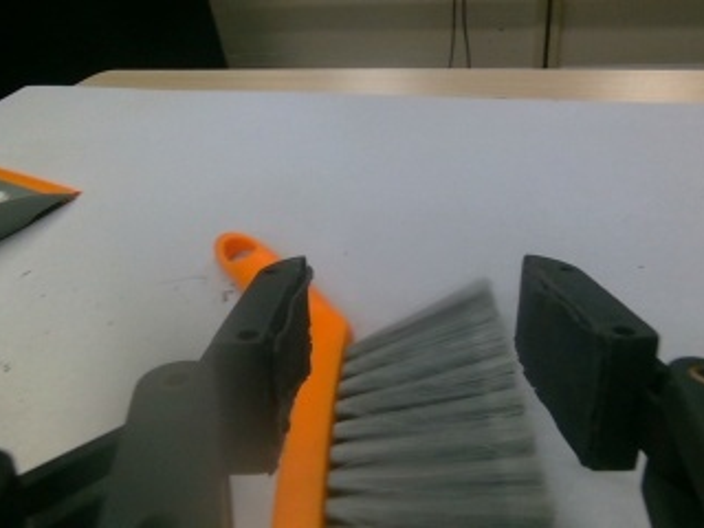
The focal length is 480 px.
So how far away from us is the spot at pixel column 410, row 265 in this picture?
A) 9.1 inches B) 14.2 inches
A
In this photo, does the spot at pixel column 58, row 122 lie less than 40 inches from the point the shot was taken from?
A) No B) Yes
B
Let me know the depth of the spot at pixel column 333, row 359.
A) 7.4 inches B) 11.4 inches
A
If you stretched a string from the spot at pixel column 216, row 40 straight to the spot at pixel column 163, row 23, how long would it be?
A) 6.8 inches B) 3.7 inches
A
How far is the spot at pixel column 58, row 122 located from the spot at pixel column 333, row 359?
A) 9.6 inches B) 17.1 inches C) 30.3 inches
B
